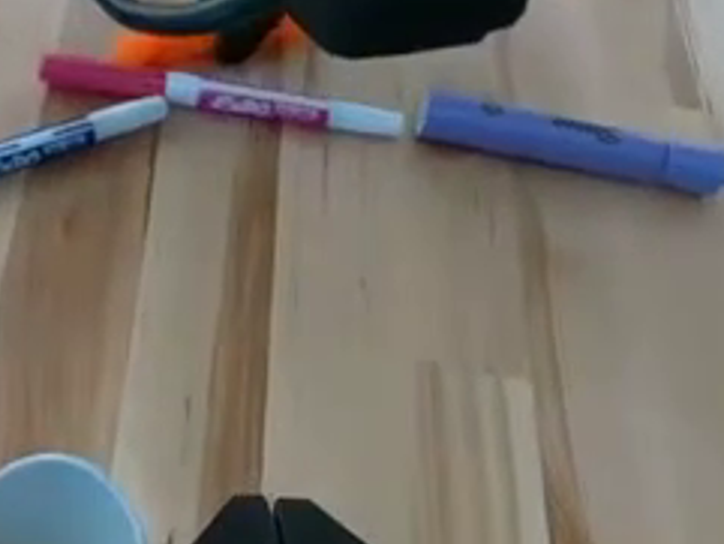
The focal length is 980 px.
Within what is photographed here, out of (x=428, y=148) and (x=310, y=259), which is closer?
(x=310, y=259)

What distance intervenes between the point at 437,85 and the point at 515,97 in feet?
0.107

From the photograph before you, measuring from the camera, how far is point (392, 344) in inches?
12.78

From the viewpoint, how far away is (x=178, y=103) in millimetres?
365

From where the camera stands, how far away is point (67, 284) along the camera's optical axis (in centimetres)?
30.5

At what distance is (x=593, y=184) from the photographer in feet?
1.298

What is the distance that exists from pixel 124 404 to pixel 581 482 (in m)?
0.144

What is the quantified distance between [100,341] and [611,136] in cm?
21.0

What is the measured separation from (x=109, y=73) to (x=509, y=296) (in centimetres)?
16.4

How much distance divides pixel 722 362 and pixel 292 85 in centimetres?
18.4

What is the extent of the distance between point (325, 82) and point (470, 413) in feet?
0.487

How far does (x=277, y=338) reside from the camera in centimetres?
31.4

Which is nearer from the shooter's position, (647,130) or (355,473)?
(355,473)

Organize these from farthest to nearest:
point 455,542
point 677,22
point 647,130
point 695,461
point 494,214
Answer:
1. point 677,22
2. point 647,130
3. point 494,214
4. point 695,461
5. point 455,542

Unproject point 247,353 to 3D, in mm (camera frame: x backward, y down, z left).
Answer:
(-308, 26, 37)

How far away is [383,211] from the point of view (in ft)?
1.179

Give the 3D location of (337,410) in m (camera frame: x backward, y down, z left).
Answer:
(-0.304, 0.043, 0.008)

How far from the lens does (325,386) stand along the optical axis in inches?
12.12

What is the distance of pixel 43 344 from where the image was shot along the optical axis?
28.9 centimetres

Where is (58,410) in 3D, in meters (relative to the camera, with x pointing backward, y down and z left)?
(-0.277, 0.040, 0.090)

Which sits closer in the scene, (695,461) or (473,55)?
(695,461)

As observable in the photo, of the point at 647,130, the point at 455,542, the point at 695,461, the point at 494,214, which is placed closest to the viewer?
the point at 455,542

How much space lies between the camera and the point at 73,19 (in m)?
0.378
